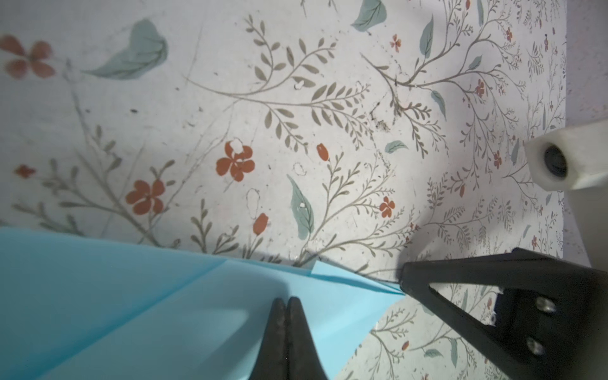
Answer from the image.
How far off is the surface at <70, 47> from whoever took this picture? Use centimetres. Around 6.8 cm.
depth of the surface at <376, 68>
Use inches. Roughly 5.3 in.
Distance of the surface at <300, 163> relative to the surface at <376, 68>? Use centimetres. I get 8.1 cm.
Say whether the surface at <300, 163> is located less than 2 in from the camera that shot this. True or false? false
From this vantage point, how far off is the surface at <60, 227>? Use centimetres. That's 6.8 cm.
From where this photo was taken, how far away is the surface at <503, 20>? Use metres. It's 0.218 m away.
